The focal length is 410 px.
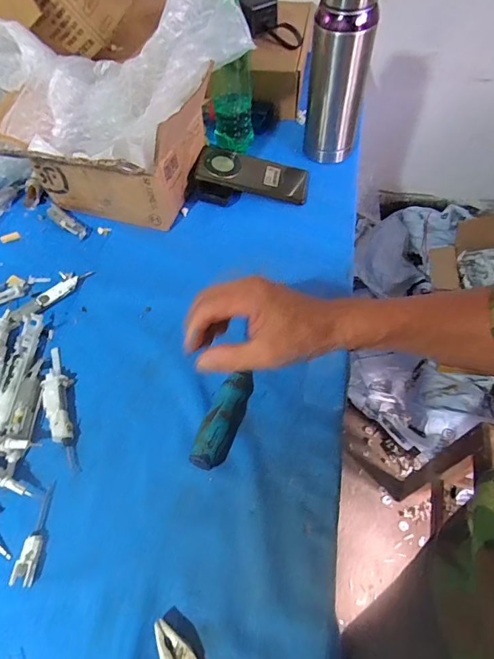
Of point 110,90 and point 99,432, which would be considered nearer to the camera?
point 99,432

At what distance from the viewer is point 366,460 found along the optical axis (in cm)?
101.9

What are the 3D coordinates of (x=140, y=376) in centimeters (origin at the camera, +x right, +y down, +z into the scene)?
(-12.4, 5.4, 47.5)

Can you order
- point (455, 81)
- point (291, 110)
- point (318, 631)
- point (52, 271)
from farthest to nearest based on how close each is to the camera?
1. point (455, 81)
2. point (291, 110)
3. point (52, 271)
4. point (318, 631)

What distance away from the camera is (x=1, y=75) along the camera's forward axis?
560 millimetres

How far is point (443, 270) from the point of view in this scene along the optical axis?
103.7cm

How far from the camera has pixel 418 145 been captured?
0.987m

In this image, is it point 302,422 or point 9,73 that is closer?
point 302,422

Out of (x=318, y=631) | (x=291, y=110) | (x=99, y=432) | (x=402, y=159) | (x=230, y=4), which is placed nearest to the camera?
(x=318, y=631)

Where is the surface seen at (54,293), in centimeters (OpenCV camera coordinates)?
(-24.6, -4.6, 51.9)

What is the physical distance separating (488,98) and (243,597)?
1.040 m

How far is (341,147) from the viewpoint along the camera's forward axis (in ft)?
2.062

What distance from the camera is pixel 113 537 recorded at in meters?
0.382

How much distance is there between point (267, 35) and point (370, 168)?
17.21 inches

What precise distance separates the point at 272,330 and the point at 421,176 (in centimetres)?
91.5

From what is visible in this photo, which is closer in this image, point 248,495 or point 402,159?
point 248,495

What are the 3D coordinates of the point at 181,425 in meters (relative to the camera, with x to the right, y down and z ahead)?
(-0.069, 0.100, 0.432)

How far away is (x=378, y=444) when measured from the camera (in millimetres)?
1033

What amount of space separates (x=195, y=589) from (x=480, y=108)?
1056 mm

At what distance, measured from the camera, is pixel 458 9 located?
727 mm

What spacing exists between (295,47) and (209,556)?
0.726 meters

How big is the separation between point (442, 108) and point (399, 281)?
417 millimetres

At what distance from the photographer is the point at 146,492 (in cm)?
39.5
